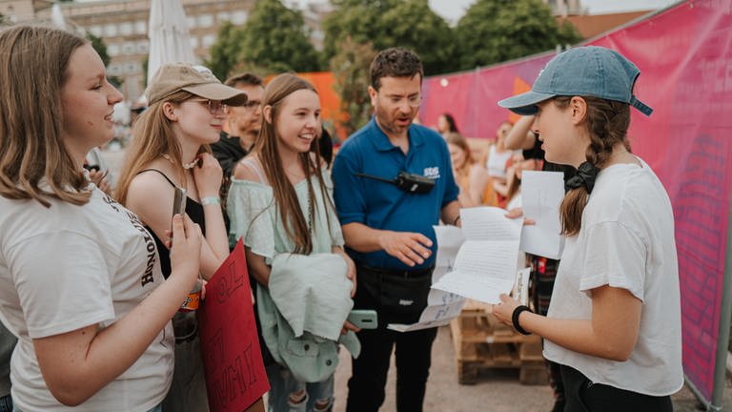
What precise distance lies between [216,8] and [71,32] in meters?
64.3

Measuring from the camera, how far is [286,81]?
2270 mm

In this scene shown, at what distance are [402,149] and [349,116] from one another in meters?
17.9

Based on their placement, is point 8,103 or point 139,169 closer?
point 8,103

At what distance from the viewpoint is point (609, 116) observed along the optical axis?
1397 millimetres

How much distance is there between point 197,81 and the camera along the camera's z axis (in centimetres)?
178

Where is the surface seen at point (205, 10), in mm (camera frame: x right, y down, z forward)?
(-19864, -24108, 59031)

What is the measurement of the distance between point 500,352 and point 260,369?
279cm

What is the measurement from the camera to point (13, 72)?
107 cm

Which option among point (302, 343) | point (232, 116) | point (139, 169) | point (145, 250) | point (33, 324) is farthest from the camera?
point (232, 116)

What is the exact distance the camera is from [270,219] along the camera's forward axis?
6.84 feet

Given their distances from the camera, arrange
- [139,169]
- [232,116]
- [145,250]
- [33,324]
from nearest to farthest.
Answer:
[33,324]
[145,250]
[139,169]
[232,116]

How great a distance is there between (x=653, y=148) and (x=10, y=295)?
3.16m

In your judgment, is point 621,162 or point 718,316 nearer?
point 621,162

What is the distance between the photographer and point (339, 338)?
87.9 inches

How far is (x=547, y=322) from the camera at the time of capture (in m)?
1.48

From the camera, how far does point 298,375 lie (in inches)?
80.8

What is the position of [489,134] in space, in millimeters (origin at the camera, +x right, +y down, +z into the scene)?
(2192, -1261, 8477)

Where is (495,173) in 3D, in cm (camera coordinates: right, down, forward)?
(162, -41, 597)

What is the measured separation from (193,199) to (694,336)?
2695 mm

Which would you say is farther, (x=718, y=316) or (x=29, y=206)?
(x=718, y=316)

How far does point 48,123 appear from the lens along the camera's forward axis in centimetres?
107

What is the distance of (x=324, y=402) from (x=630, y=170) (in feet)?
5.87
